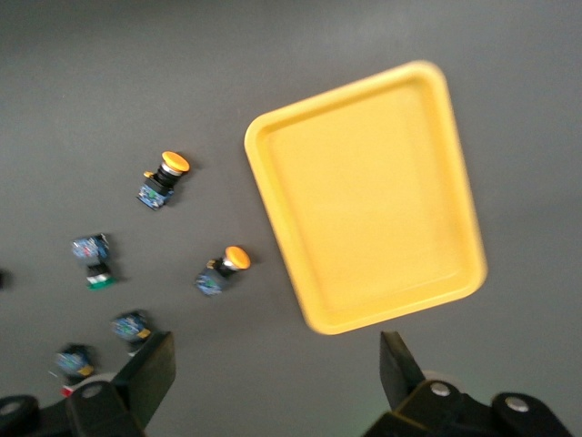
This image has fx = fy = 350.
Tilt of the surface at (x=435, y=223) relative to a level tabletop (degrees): 0 deg
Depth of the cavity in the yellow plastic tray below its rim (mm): 28 millimetres
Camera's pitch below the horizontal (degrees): 75 deg
